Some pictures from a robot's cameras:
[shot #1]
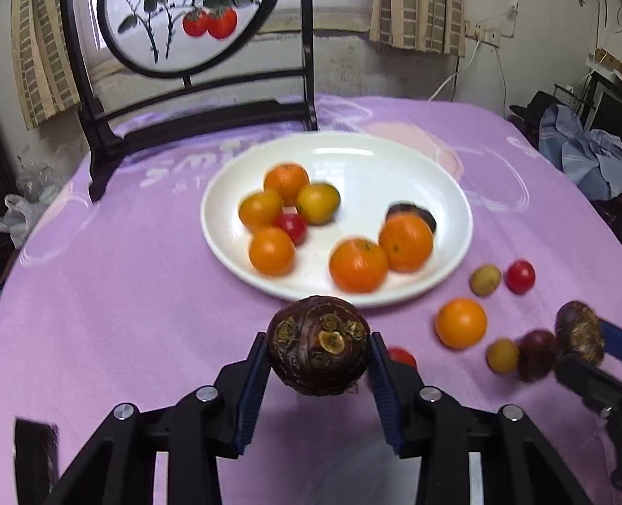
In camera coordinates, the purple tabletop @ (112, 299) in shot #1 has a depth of 22 cm.
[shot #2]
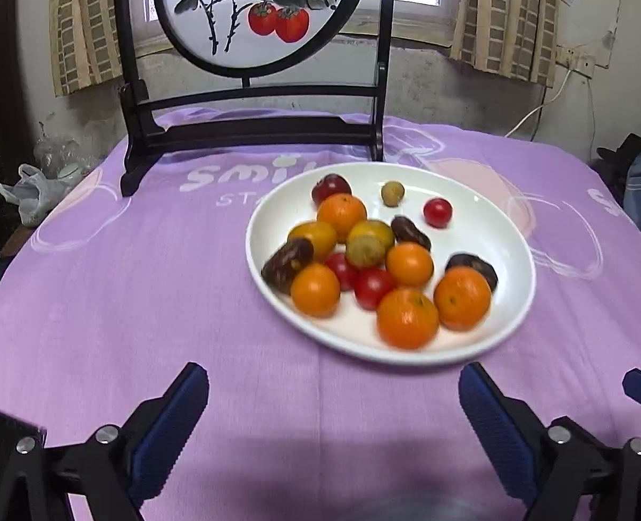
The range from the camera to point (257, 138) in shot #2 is 42 cm.
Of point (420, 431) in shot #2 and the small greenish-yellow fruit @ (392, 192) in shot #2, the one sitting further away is the small greenish-yellow fruit @ (392, 192) in shot #2.
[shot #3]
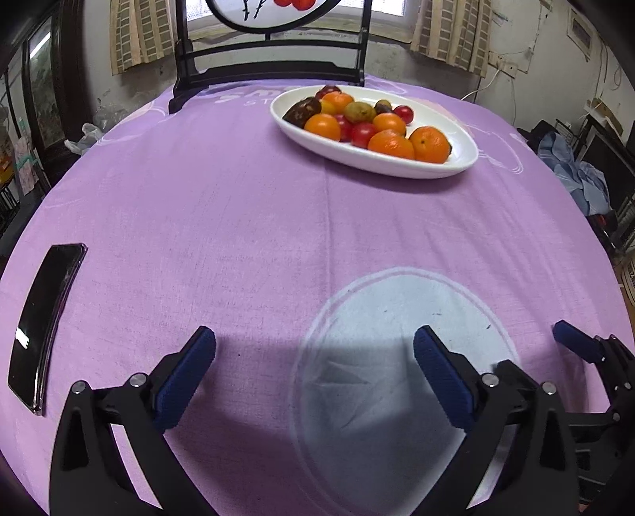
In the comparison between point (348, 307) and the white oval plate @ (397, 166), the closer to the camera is point (348, 307).
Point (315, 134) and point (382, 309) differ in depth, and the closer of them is point (382, 309).
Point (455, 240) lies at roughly 17 cm from the camera.
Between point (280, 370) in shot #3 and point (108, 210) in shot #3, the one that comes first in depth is point (280, 370) in shot #3.
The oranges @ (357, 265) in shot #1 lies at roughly 19 cm from the camera.
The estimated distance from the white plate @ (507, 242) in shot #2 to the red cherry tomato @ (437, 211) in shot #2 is 8 cm.
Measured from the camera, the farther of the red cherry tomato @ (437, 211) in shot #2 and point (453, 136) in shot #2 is point (453, 136) in shot #2.
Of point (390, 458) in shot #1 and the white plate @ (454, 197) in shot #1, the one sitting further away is the white plate @ (454, 197) in shot #1.
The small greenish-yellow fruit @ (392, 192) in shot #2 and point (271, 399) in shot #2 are 24 cm apart.
